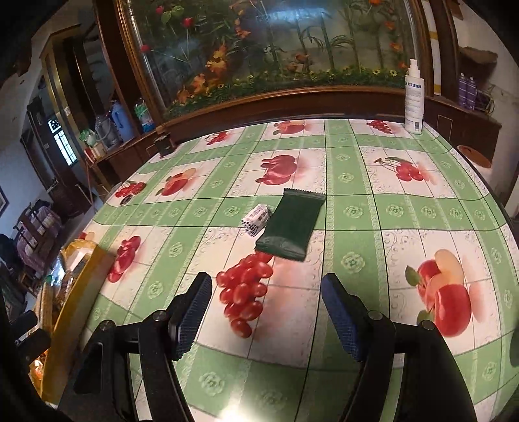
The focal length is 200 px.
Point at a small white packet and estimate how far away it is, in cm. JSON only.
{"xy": [256, 217], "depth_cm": 20.9}
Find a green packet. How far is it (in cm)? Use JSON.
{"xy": [290, 224], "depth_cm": 20.8}
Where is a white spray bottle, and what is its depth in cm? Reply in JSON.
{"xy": [414, 97], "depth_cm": 26.1}
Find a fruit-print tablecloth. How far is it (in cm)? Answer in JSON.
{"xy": [354, 260], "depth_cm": 17.0}
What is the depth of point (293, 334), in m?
0.137
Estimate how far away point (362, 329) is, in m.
0.065
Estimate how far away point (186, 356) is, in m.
0.136
